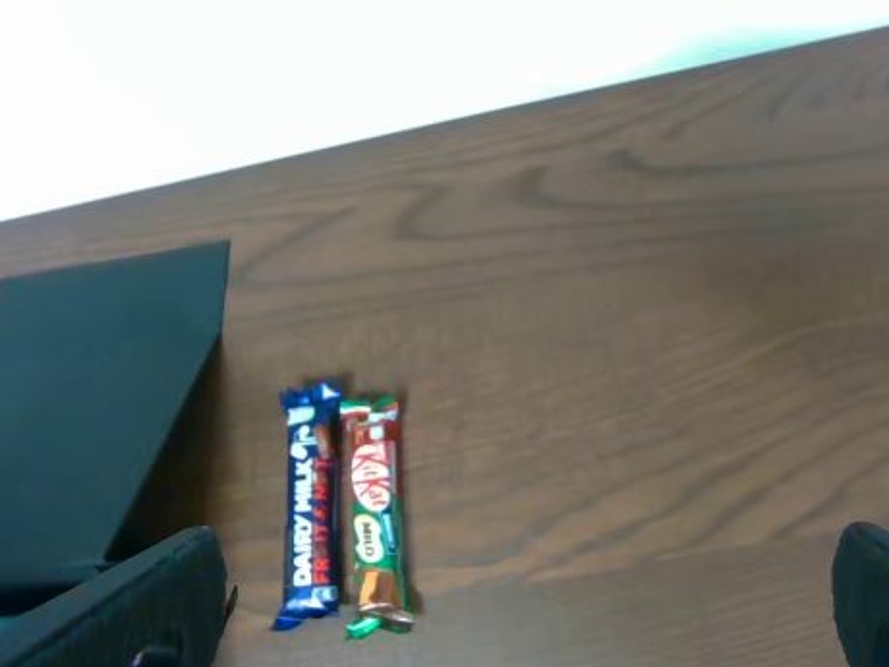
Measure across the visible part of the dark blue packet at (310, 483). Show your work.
True size ≈ 14.0 cm
Opposite edges: (306, 616), (314, 385)
Size in pixels = √((314 - 306)² + (616 - 385)²) = 231 px
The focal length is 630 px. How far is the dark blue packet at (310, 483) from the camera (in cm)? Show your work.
Distance from the camera = focal length × true size / size in pixels = 630 × 14.0 / 231 = 38.2 cm
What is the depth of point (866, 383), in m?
0.38
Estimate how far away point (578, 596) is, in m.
0.36
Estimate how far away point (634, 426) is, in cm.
38.8
